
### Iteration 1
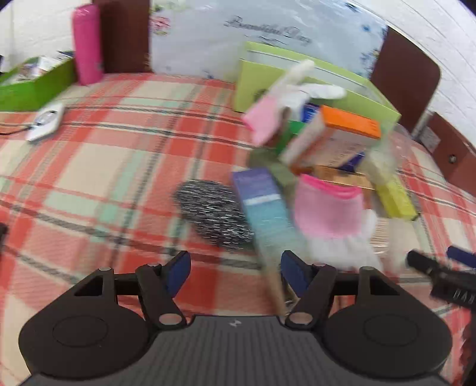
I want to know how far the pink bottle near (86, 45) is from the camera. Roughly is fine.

Approximately 29 centimetres.


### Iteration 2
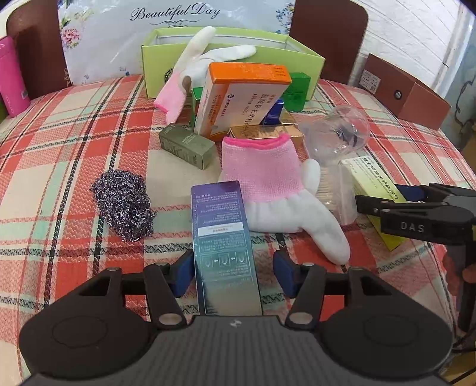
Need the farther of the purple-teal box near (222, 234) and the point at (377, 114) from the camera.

The point at (377, 114).

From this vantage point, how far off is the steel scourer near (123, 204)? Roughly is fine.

Approximately 14 centimetres.

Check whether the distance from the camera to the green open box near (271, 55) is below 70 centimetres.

Yep.

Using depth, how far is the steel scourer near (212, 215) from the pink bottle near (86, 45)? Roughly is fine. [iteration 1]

Approximately 46 centimetres.


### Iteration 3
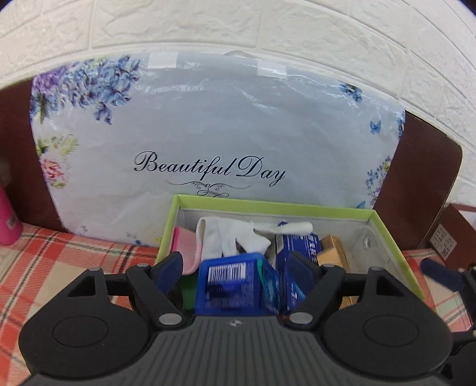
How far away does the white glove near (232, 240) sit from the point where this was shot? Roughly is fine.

Approximately 21 centimetres.

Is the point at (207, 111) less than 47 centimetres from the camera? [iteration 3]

Yep.


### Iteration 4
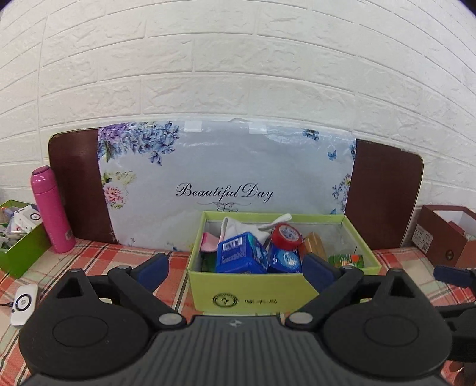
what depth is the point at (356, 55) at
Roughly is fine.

Approximately 30 centimetres.

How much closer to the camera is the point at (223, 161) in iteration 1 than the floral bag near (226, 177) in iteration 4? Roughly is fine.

12 centimetres.

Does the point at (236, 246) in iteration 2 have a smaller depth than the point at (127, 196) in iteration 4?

Yep.

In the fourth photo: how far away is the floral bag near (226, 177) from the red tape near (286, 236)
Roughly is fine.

Approximately 14 centimetres.

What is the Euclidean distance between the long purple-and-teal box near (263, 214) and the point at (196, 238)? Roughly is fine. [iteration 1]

Approximately 6 centimetres.

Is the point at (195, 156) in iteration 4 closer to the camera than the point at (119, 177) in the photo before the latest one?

Nope.

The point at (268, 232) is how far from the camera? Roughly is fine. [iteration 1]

Approximately 18 centimetres.

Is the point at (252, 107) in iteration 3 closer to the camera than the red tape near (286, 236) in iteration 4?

Yep.

